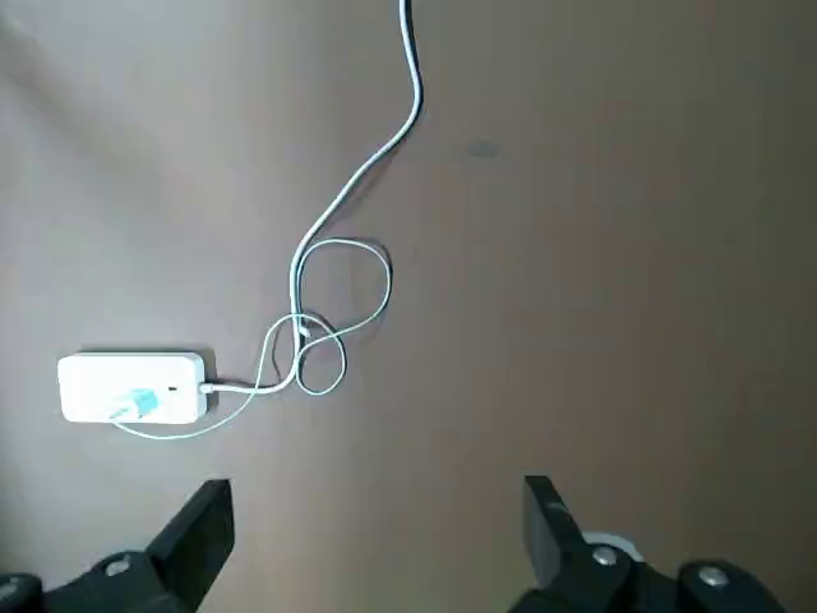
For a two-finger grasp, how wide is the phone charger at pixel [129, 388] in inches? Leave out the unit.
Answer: 3.5
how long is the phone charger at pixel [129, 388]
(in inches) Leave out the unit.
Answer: 7.3
